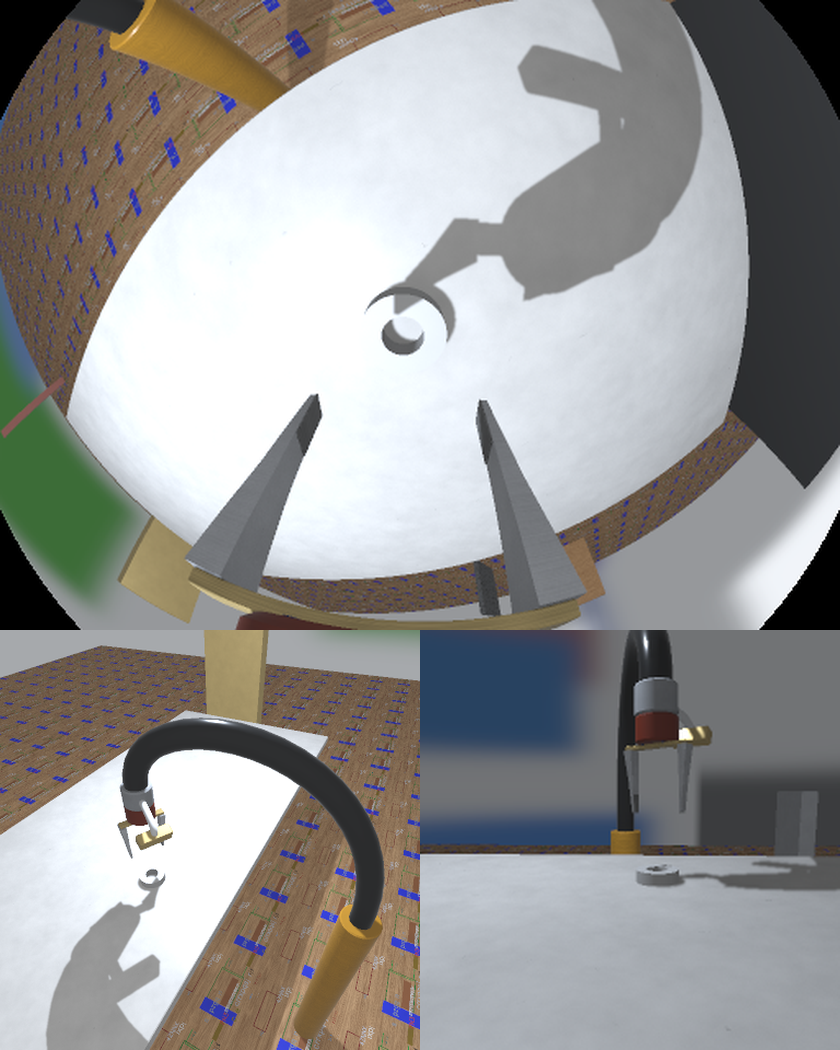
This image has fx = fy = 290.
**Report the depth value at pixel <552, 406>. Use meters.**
0.269 metres

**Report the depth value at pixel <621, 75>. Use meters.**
0.148 metres

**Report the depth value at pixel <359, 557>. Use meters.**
0.407 metres

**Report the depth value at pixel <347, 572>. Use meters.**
0.450 metres

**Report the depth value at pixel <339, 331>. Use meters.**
0.231 metres

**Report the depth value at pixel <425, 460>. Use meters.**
0.290 metres

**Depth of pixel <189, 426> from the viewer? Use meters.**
0.279 metres

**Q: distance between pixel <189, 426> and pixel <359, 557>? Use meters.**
0.390 metres

